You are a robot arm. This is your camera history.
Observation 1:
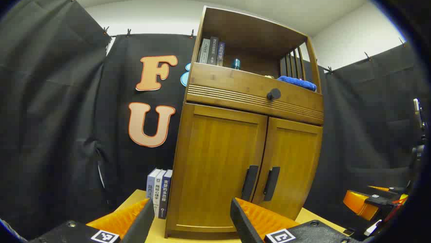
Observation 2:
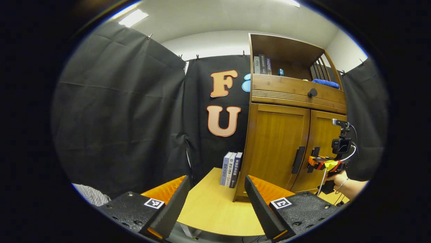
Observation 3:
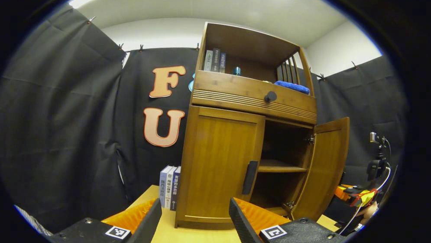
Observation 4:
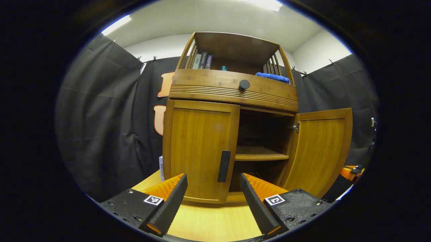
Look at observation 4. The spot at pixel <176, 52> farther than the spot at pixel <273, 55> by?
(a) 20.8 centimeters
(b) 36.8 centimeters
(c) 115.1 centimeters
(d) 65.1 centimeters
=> (b) 36.8 centimeters
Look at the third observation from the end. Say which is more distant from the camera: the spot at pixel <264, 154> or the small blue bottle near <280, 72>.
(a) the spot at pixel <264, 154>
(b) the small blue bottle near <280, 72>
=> (b) the small blue bottle near <280, 72>
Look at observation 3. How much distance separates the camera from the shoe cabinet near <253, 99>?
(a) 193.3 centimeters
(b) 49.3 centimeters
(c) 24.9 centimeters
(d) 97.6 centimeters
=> (b) 49.3 centimeters
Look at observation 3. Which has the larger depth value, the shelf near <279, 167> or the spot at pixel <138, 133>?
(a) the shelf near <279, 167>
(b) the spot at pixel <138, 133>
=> (b) the spot at pixel <138, 133>
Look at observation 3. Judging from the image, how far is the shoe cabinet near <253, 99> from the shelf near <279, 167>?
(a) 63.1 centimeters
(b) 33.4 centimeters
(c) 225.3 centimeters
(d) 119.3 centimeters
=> (b) 33.4 centimeters
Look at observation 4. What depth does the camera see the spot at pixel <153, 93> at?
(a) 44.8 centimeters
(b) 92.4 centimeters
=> (b) 92.4 centimeters
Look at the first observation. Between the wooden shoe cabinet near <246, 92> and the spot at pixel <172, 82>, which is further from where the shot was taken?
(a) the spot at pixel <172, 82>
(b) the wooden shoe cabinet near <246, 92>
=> (a) the spot at pixel <172, 82>
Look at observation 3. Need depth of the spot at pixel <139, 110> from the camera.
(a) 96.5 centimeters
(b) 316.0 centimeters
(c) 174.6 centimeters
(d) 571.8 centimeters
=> (a) 96.5 centimeters
